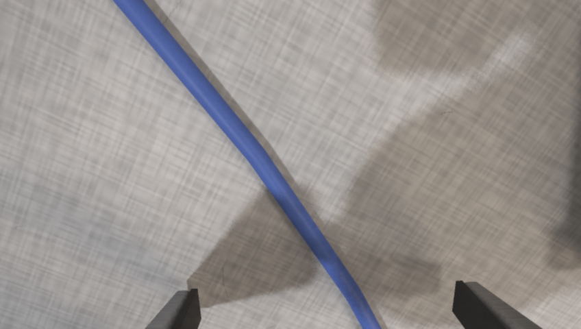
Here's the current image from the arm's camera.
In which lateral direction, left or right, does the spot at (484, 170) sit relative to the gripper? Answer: right
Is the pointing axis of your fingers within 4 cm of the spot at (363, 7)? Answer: no
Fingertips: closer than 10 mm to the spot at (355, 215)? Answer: no
